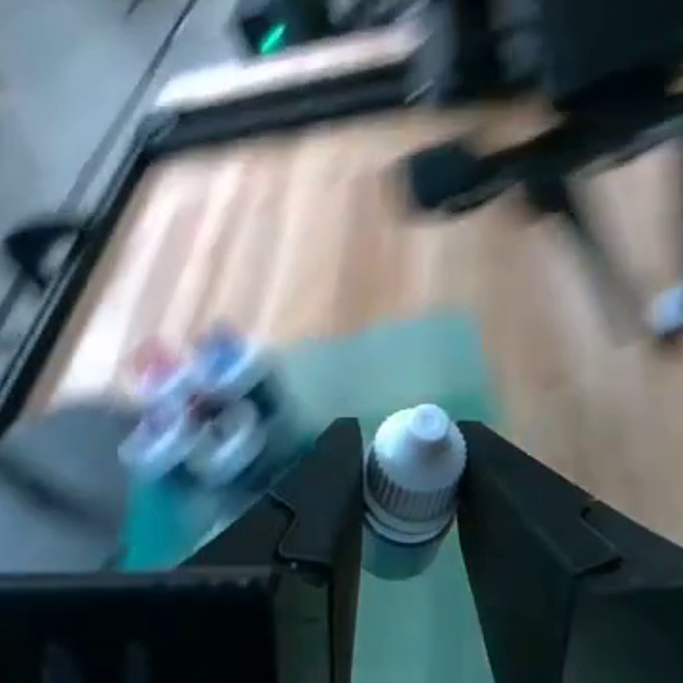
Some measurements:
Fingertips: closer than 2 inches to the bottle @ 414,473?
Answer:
Yes.
